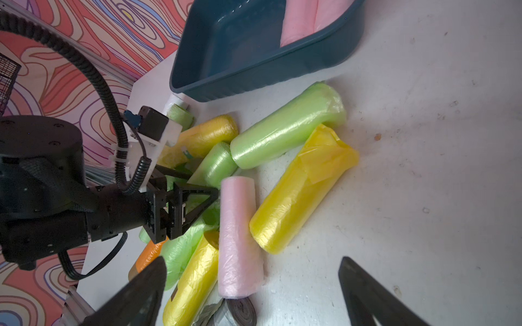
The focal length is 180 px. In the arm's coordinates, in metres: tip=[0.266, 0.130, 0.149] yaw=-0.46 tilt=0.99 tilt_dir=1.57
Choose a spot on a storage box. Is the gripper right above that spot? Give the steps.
Storage box: pixel (268, 73)
Going straight down, the gripper lands at: (323, 255)
Offset right in the picture ≈ -0.039 m
Offset up in the picture ≈ 0.232 m
Picture right, in the arm's axes = (cos(yaw), sin(yaw)) = (cos(-0.46), sin(-0.46)) = (0.896, -0.444)
Picture up, in the arm's axes = (-sin(yaw), cos(yaw)) = (0.444, 0.896)
Move = offset right × picture right + offset up × picture up = -0.039 × (0.896, -0.444) + 0.232 × (0.444, 0.896) = (0.068, 0.225) m
New position = tip + move = (0.266, 0.130) + (0.068, 0.225) = (0.334, 0.355) m
Distance to move = √(0.068² + 0.225²) = 0.235 m
Lined up (within 0.02 m)? 0.235 ≥ 0.02, so no
